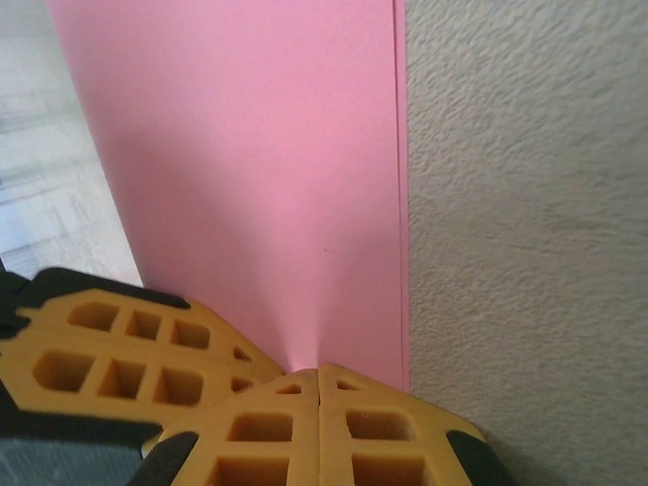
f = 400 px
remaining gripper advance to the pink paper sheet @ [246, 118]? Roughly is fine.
roughly 1 cm
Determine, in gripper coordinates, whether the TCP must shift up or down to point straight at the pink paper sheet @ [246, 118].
up
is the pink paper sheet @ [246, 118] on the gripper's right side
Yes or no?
no
